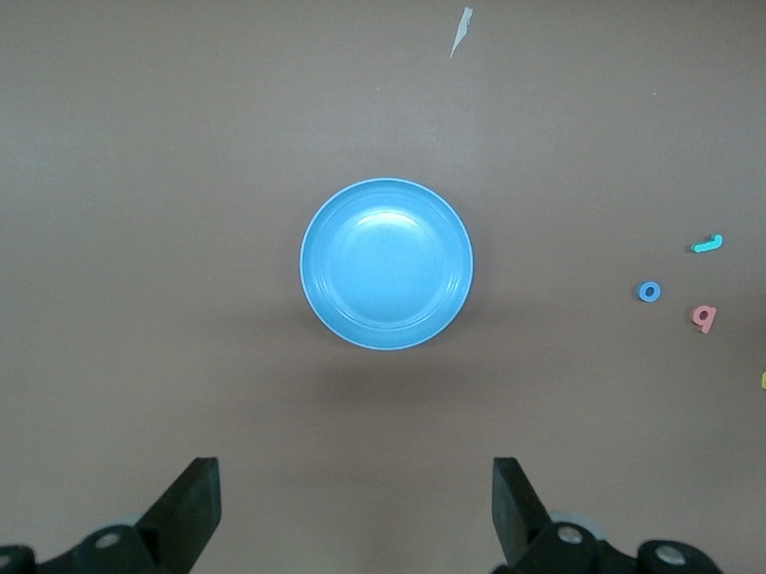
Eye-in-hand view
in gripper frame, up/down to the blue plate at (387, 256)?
Up 2.8 in.

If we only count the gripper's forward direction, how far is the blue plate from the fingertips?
15.3 in.

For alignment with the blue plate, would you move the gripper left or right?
Right.

